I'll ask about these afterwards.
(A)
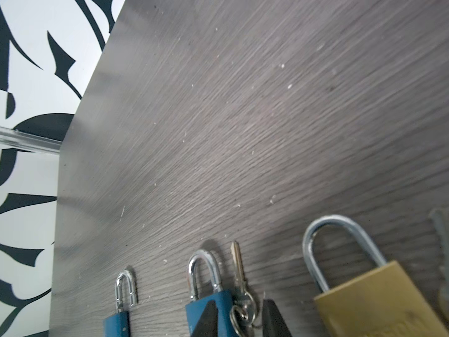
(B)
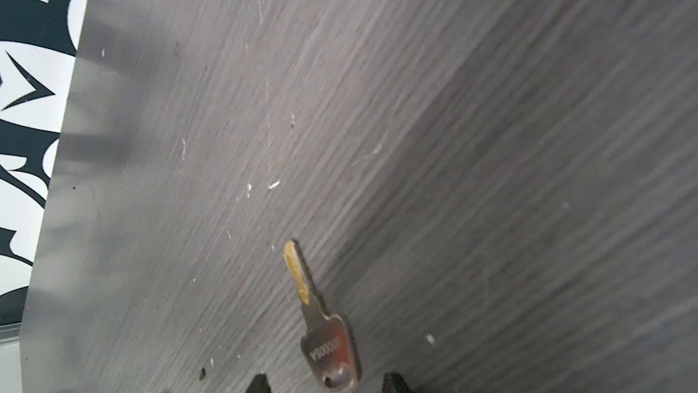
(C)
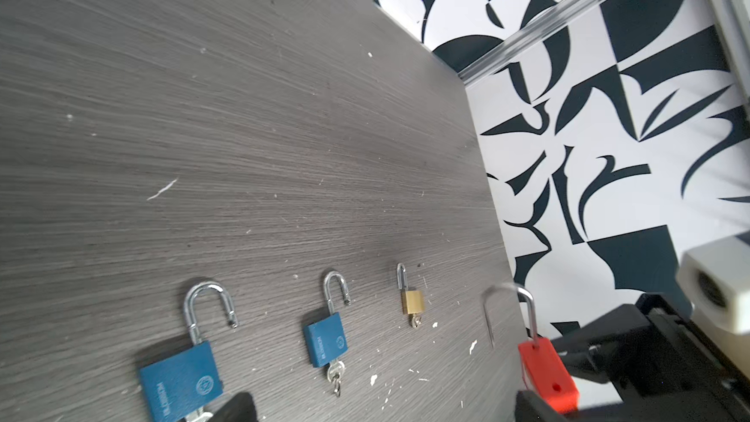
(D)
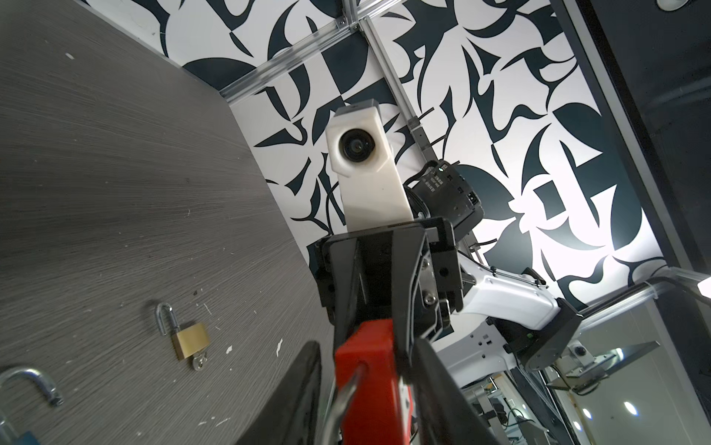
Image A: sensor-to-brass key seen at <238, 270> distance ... 13 centimetres
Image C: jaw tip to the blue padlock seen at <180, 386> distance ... 14 centimetres
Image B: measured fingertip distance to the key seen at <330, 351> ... 2 centimetres
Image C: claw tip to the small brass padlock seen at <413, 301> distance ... 28 centimetres
